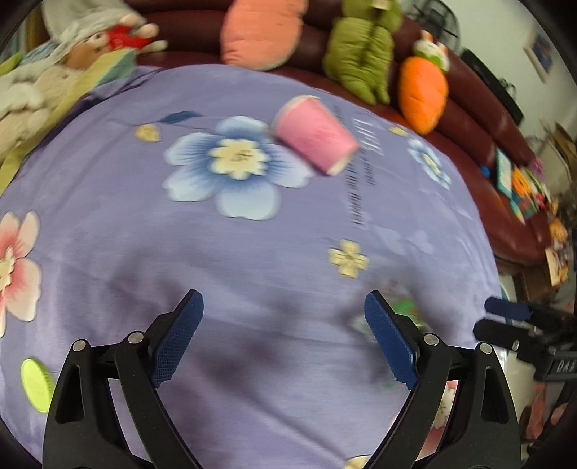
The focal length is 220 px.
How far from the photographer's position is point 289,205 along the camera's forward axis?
0.217 metres

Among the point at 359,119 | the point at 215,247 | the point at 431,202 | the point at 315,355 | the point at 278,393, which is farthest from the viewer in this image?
the point at 359,119

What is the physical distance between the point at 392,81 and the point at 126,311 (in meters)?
1.008

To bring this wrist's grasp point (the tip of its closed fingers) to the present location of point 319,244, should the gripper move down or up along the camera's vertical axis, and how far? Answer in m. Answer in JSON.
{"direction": "up", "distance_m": 0.025}

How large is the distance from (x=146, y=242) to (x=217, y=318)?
0.284ft

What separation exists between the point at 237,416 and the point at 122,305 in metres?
0.116

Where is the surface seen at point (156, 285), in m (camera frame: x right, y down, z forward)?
(-0.095, 0.039, 0.147)

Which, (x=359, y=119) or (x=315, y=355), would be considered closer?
(x=315, y=355)

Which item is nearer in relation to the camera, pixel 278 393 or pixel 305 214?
pixel 278 393

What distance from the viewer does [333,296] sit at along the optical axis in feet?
0.594

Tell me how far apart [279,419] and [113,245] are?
0.191 metres

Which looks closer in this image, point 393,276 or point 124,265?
point 124,265

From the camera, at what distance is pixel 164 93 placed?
274mm

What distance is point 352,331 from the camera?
0.169 meters

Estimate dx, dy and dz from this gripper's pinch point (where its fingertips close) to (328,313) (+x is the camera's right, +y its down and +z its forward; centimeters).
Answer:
(3.9, 3.0, 4.2)

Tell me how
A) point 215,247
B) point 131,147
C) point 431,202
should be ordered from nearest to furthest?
point 215,247
point 131,147
point 431,202

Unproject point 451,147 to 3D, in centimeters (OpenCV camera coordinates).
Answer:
(78.0, -40.2, 73.9)

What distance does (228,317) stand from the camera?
0.151 meters

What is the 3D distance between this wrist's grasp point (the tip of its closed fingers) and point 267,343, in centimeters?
4.9

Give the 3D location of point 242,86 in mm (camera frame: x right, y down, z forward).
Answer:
(-68, -257, 319)

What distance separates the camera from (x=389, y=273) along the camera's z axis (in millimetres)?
209

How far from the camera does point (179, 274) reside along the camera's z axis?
156 millimetres

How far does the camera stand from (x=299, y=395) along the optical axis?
0.132m

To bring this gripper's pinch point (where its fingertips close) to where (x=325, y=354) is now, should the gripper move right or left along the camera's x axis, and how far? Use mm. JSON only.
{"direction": "right", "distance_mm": 35}

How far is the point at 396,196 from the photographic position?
277 mm

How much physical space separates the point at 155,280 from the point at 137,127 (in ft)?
0.710

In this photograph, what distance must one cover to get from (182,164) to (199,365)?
191 mm
